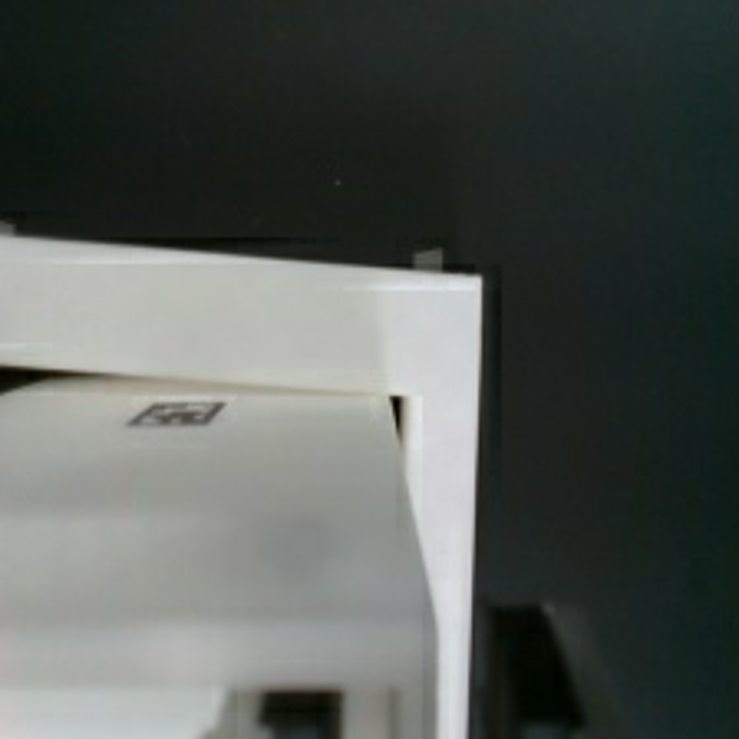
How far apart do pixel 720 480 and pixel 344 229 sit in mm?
141

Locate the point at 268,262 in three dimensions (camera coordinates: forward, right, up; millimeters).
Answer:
(145, -30, 16)

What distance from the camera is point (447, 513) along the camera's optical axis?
151 millimetres

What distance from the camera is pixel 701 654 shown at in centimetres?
18.8

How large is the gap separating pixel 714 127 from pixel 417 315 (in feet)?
0.37

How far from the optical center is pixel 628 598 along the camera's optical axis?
186 millimetres

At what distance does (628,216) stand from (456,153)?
0.06 meters

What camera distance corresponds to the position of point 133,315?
0.14m

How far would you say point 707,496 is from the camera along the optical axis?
185mm

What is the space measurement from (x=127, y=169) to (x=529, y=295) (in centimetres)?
13.6

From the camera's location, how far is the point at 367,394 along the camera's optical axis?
149 millimetres

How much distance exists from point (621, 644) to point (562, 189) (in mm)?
94

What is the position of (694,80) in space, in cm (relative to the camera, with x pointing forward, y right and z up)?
(17.6, 10.8, 5.4)

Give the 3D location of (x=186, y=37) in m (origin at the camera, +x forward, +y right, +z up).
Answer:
(0.170, -0.061, 0.060)

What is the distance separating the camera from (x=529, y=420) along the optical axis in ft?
0.59

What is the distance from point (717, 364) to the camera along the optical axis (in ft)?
0.60

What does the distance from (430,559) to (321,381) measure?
0.04 meters

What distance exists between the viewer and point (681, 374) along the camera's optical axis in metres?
0.18
